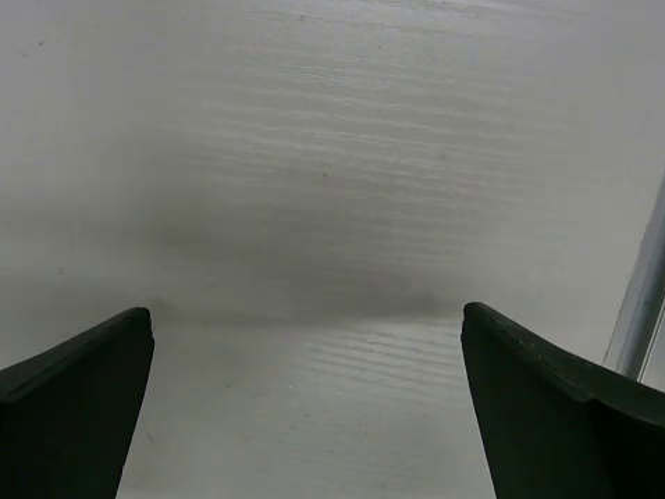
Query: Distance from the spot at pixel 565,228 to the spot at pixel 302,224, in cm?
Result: 7.9 centimeters.
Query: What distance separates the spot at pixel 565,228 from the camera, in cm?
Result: 16.6 centimeters.
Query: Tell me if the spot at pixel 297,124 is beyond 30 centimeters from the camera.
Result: No.
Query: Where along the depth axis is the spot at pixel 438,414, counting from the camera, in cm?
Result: 18.4 centimeters.
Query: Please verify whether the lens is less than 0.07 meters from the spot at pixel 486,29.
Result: No.
